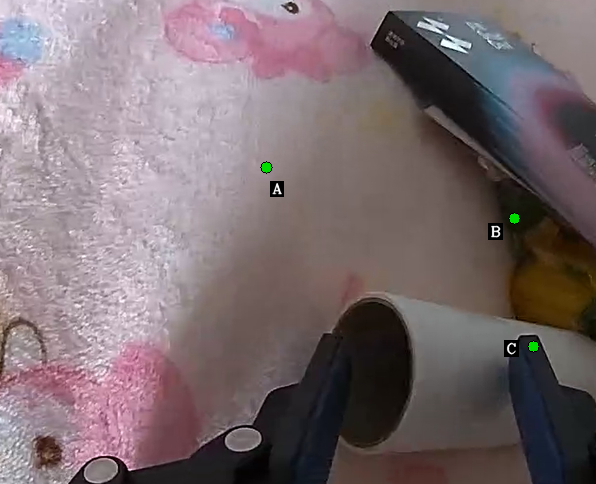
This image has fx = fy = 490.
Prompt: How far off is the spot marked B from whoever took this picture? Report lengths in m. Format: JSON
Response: {"answer_m": 0.191}

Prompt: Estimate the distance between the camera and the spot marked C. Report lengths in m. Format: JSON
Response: {"answer_m": 0.105}

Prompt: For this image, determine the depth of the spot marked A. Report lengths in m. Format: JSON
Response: {"answer_m": 0.150}

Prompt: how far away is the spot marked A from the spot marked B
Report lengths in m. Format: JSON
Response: {"answer_m": 0.109}

